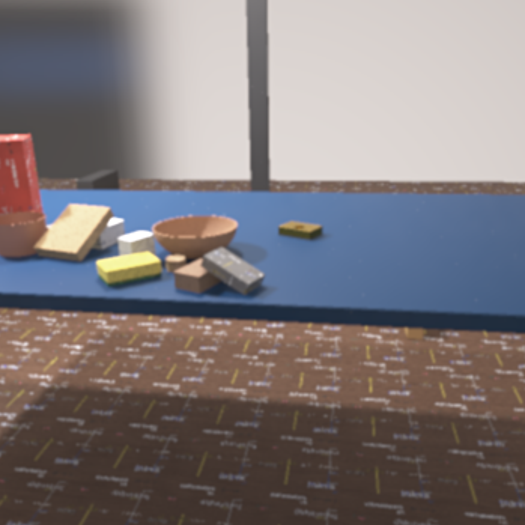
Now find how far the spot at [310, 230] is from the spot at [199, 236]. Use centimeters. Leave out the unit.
26.5
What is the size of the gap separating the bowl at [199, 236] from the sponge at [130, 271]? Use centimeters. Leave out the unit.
3.7
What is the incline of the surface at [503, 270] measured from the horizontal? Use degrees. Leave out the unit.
0
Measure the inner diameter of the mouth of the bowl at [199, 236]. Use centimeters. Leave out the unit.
16.0
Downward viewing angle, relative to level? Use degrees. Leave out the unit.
19
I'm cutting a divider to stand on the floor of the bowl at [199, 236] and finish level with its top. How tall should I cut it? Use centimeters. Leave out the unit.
5.0
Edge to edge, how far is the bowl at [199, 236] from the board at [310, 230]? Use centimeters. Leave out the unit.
12.2
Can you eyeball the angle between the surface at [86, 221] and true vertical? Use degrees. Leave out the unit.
62
